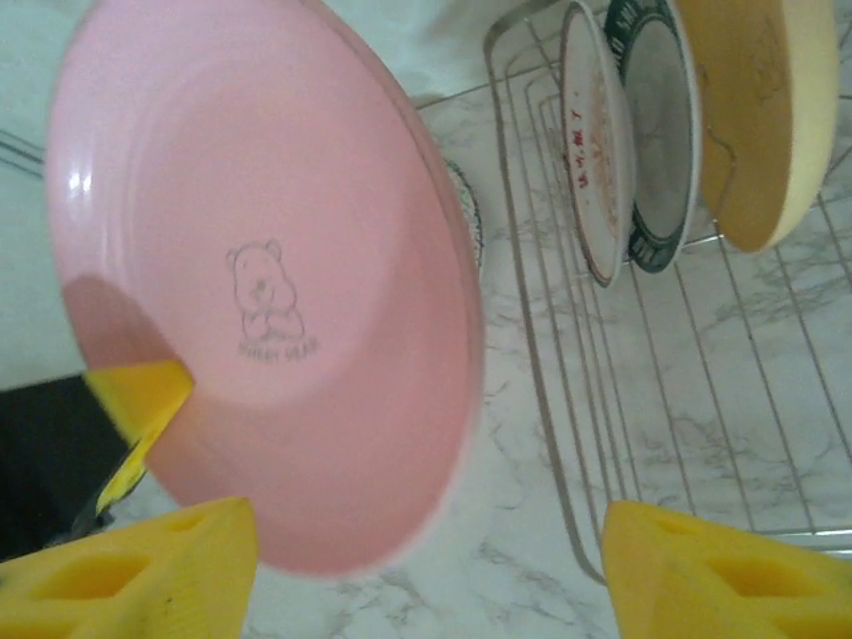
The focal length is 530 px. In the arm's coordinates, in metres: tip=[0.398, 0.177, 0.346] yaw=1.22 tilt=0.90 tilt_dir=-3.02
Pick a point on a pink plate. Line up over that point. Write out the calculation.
Pink plate: at (258, 222)
Where the gripper would land: (669, 513)
Error right in the image ≈ -0.079 m
Error up in the image ≈ 0.096 m
Image right, in the arm's axes = (cos(yaw), sin(yaw)) = (cos(1.22), sin(1.22)) = (0.344, 0.939)
Image up, in the arm's axes = (-sin(yaw), cos(yaw)) = (-0.939, 0.344)
Move = error right × image right + error up × image up = -0.079 × (0.344, 0.939) + 0.096 × (-0.939, 0.344) = (-0.117, -0.041) m
Goal = tip + move = (0.398, 0.177) + (-0.117, -0.041) = (0.281, 0.136) m
Length of the move = √((-0.117)² + (-0.041)²) = 0.124 m
Already lined up (within 0.02 m)? 0.124 ≥ 0.02, so no
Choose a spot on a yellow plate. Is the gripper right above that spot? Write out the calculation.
Yellow plate: at (767, 60)
Where the gripper would land: (669, 513)
Error right in the image ≈ 0.090 m
Error up in the image ≈ 0.193 m
Image right, in the arm's axes = (cos(yaw), sin(yaw)) = (cos(1.22), sin(1.22)) = (0.344, 0.939)
Image up, in the arm's axes = (-sin(yaw), cos(yaw)) = (-0.939, 0.344)
Move = error right × image right + error up × image up = 0.090 × (0.344, 0.939) + 0.193 × (-0.939, 0.344) = (-0.150, 0.151) m
Goal = tip + move = (0.398, 0.177) + (-0.150, 0.151) = (0.248, 0.328) m
Length of the move = √((-0.150)² + 0.151²) = 0.213 m
Lined up (within 0.02 m)? 0.213 ≥ 0.02, so no
